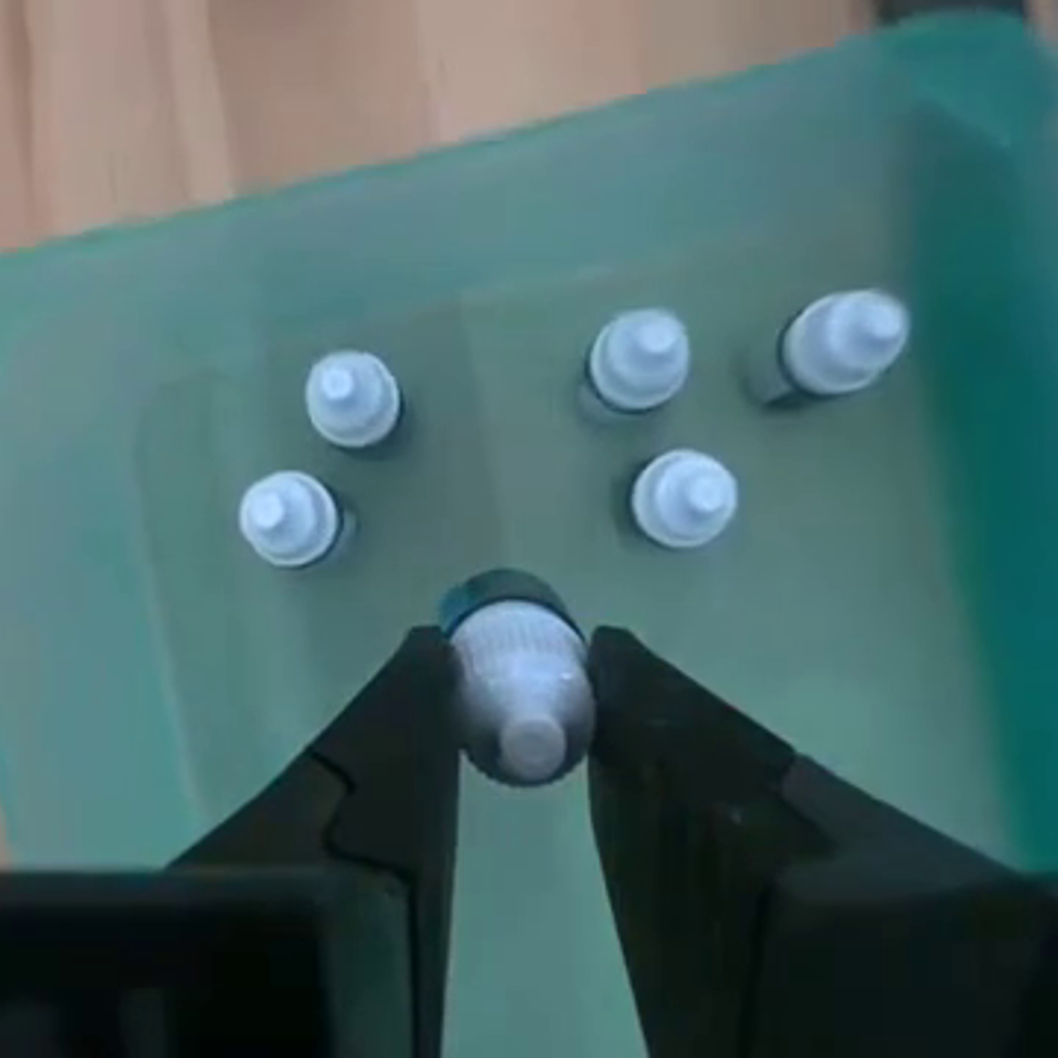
Which is closer to where the photo was taken from, the teal tray or the white cap at [357, 401]? Format: JSON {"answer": "white cap"}
What width must the gripper clear to close on the white cap at [357, 401]? Use centimetres. Format: JSON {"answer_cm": 1.8}
Please estimate how far the teal tray at [944, 612] lies from the white cap at [357, 401]. Use centimetres. Format: JSON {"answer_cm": 13.2}
Depth estimate for the small white-capped bottle at [844, 336], please. Use centimetres. Format: JSON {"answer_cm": 16.5}
